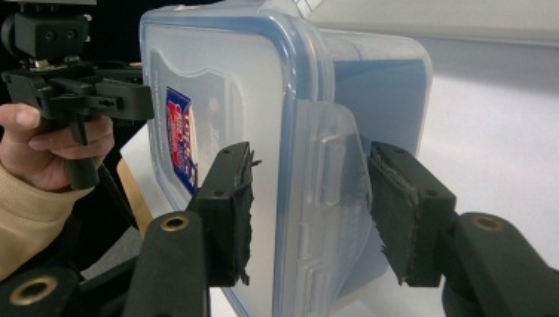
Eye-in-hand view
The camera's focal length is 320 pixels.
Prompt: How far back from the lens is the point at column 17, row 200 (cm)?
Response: 31.7 centimetres

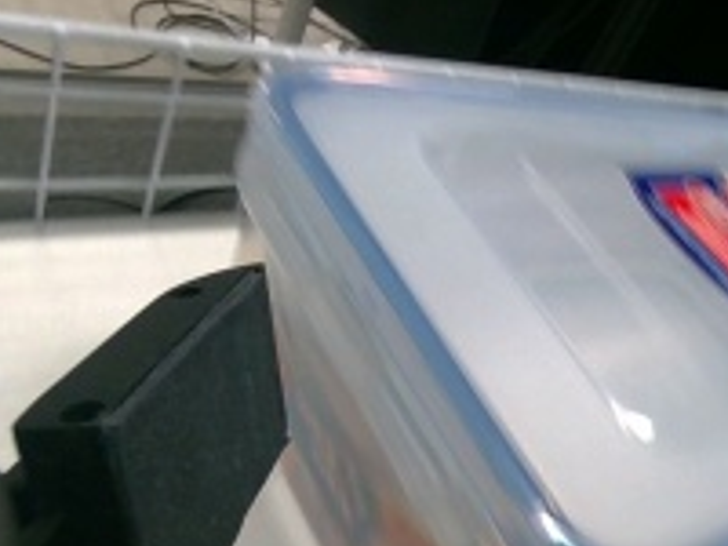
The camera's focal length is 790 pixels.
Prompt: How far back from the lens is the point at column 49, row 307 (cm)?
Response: 43.8 centimetres

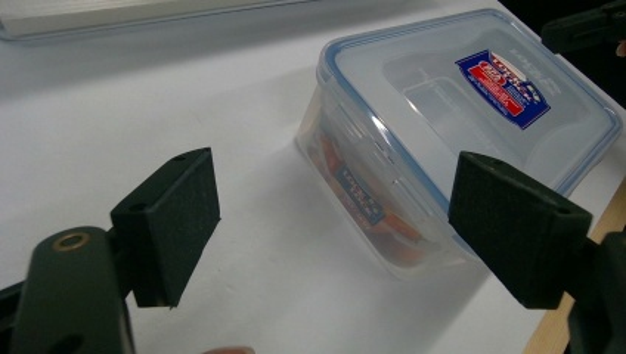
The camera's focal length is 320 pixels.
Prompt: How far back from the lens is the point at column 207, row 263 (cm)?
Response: 15.1 centimetres

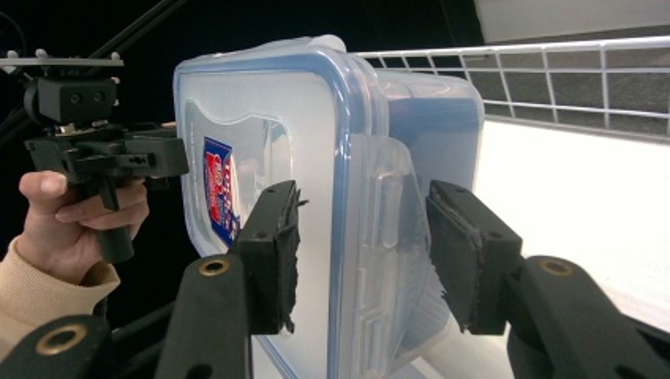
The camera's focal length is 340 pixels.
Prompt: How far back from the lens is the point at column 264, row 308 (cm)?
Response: 6.6 centimetres

